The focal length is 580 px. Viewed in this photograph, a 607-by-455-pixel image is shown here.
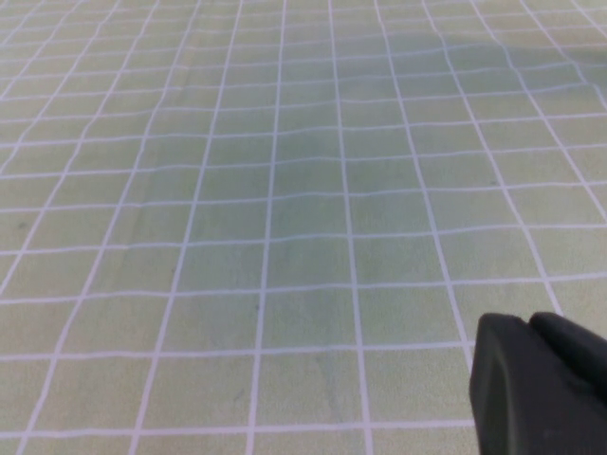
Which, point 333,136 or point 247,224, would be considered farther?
point 333,136

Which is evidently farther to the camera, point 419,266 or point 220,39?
point 220,39

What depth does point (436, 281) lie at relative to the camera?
11.35 inches

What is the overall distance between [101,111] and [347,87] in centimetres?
19.8

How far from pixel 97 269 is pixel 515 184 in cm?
24.5

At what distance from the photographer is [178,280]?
1.035 ft

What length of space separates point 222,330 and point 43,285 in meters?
0.117

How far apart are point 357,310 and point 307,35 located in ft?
1.066

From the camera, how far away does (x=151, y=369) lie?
0.899 feet

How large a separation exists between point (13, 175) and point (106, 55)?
0.183 metres

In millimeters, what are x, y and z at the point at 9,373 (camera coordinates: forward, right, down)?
(286, -146, 69)

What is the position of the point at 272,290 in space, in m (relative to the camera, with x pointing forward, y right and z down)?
(0.299, -0.017, 0.030)

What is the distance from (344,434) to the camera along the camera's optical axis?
23.5 cm

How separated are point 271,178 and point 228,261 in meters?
0.076

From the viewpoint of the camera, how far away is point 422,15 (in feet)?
1.721

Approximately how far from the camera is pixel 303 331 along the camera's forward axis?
27.6 cm

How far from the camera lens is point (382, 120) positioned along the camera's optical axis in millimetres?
406

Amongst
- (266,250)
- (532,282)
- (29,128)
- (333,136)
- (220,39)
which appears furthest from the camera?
(220,39)

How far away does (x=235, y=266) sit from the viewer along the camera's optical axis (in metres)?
0.316

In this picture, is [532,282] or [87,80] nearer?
[532,282]

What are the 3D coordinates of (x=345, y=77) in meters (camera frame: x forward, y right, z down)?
(0.460, 0.032, -0.124)

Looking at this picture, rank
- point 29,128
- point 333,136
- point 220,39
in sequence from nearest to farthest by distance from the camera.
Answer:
1. point 333,136
2. point 29,128
3. point 220,39

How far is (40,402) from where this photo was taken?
27.0cm
